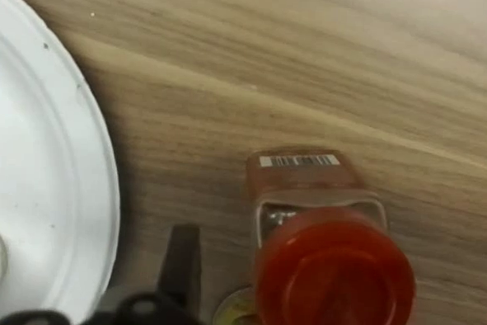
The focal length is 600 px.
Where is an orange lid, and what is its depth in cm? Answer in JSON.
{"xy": [334, 274], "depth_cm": 16.2}
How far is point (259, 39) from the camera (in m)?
0.251
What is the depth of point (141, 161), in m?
0.261
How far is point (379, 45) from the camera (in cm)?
25.3
